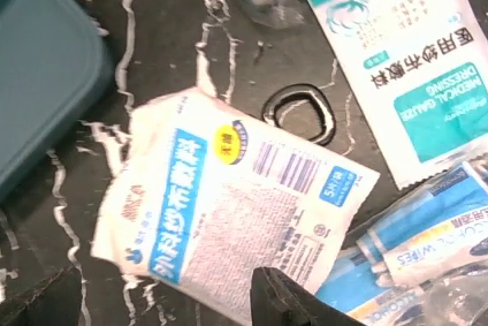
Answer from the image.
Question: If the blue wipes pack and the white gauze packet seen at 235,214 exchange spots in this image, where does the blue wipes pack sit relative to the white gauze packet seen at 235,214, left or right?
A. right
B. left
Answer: B

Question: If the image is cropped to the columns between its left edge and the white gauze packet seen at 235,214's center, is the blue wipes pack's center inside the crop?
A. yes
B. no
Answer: B

